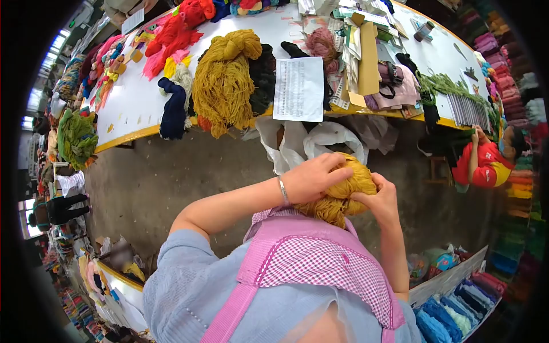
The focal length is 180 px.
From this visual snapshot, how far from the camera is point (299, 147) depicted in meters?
0.970

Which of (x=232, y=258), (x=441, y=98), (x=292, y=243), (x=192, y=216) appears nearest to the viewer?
(x=232, y=258)

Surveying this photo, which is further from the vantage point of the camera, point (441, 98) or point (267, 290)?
point (441, 98)

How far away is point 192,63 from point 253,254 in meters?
0.983

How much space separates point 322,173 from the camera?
0.316 metres

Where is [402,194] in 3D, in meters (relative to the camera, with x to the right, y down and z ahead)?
(1.095, 0.149, 1.398)

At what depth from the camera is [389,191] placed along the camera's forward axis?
32.1cm

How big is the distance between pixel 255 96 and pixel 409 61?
3.018 ft

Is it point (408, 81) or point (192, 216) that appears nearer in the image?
point (192, 216)

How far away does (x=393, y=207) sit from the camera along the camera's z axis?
31.7 centimetres

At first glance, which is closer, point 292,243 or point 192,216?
point 292,243

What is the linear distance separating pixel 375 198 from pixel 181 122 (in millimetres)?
825

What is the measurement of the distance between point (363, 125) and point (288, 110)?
2.189 feet

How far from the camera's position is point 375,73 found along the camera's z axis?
0.554m

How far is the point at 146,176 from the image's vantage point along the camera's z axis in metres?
1.422

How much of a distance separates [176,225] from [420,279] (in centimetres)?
213.0

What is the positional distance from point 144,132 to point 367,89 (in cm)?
115.7

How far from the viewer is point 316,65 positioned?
623mm

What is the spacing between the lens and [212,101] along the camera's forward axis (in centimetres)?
53.2

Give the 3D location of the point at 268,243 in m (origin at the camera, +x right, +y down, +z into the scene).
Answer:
(-0.027, 0.093, 0.239)

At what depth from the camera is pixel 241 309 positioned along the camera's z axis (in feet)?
0.489

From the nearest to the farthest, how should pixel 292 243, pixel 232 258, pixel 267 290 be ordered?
1. pixel 267 290
2. pixel 232 258
3. pixel 292 243

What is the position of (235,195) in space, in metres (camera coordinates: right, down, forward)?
(-0.097, 0.031, 0.324)
